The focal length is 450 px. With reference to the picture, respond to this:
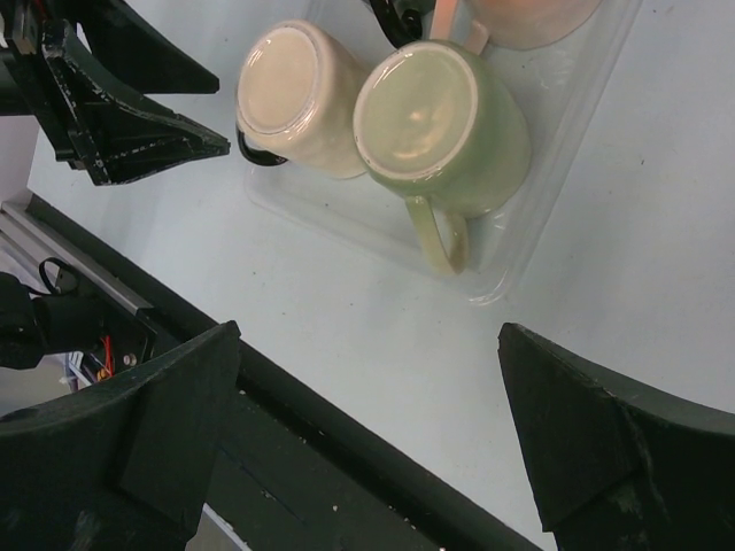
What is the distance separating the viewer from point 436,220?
265mm

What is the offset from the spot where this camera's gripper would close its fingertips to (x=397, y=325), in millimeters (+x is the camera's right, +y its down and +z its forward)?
(20, 18, 183)

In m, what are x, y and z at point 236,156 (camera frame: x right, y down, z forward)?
(-0.129, -0.115, 0.422)

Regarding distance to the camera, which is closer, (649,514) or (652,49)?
(649,514)

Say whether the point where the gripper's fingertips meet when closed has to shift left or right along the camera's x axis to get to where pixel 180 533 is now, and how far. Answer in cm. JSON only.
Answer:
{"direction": "left", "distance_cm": 4.3}

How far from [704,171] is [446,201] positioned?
0.140 metres

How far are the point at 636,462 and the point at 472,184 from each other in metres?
0.184

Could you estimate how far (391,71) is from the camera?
0.241m

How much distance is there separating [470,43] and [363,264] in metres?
0.170

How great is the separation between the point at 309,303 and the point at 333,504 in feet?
0.533

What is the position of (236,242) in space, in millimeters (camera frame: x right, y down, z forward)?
(-128, -34, 420)

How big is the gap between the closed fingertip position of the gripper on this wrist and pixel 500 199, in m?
0.168

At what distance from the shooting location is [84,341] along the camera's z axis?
48.5 centimetres

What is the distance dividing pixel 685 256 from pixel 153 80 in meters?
0.355

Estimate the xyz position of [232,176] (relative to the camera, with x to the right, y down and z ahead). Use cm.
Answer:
(-13.3, -9.7, 42.4)

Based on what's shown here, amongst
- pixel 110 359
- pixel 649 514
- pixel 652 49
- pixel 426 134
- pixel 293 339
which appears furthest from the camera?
pixel 110 359

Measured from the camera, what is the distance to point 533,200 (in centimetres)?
28.5

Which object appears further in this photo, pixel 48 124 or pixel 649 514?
pixel 48 124

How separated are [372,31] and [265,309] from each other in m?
0.246

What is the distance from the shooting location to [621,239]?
26.0 cm

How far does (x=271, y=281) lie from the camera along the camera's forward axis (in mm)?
397

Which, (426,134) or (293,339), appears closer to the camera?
(426,134)

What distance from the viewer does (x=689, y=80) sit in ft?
0.801

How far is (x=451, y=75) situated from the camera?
0.223 m

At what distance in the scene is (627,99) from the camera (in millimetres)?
259

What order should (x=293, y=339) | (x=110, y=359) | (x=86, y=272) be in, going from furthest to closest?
(x=86, y=272)
(x=110, y=359)
(x=293, y=339)

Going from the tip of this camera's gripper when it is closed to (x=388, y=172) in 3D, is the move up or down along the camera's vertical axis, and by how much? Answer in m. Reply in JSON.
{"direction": "up", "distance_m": 0.073}
